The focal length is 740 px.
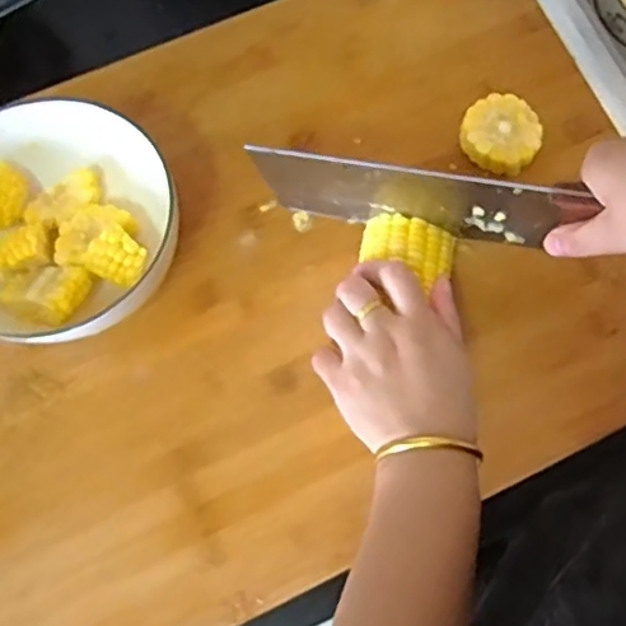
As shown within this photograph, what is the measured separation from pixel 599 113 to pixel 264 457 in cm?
33.6

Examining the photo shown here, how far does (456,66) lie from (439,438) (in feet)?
0.95

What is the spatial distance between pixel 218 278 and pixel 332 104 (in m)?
0.15

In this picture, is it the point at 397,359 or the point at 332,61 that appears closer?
the point at 397,359

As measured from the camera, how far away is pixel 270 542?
1.543ft

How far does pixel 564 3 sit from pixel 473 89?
0.11 meters

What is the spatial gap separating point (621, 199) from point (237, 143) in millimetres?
281

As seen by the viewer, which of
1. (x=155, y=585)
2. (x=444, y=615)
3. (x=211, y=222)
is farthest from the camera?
(x=211, y=222)

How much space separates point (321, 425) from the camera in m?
0.48

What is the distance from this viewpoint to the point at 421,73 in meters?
0.54

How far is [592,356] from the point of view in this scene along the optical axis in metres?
0.48

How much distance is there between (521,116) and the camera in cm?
49.5

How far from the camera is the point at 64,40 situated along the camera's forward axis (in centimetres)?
57.5

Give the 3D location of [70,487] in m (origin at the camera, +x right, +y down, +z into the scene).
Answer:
(-0.147, 0.106, 0.487)

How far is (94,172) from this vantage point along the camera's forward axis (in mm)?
501

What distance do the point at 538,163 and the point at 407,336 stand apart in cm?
18.3

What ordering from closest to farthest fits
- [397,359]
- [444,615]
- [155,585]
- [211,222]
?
[444,615], [397,359], [155,585], [211,222]

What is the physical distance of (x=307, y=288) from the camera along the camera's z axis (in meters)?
0.50

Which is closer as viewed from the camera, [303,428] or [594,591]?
[594,591]

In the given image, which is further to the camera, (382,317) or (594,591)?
(382,317)

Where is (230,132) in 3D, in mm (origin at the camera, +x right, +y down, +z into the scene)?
(-58, -129, 529)

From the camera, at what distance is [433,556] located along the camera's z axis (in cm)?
35.7

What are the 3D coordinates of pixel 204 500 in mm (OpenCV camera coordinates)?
(-66, 115, 480)
